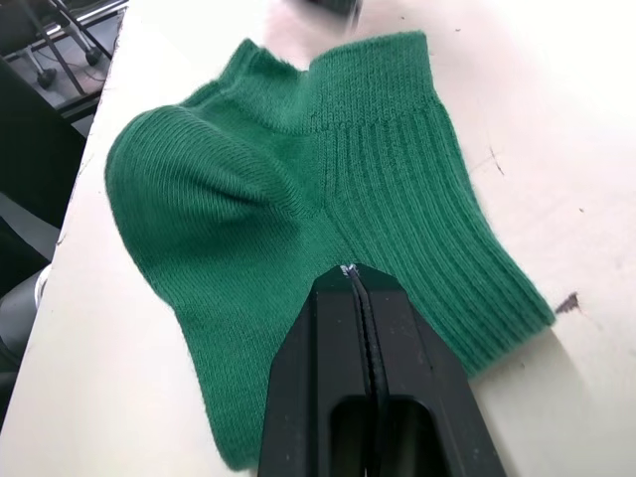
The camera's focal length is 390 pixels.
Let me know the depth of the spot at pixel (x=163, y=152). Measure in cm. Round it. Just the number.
10
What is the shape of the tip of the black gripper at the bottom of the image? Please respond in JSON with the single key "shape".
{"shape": "tapered"}
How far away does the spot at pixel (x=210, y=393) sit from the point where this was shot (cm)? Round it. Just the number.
9
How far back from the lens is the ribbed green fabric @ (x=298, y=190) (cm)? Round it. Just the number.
12
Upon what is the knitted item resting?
On a white tabletop.
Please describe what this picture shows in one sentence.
A black gripper is positioned over a crumpled piece of green ribbed fabric on a marked white surface, with the wheeled base of a chair visible in the background.
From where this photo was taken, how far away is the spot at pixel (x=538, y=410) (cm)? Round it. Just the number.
8
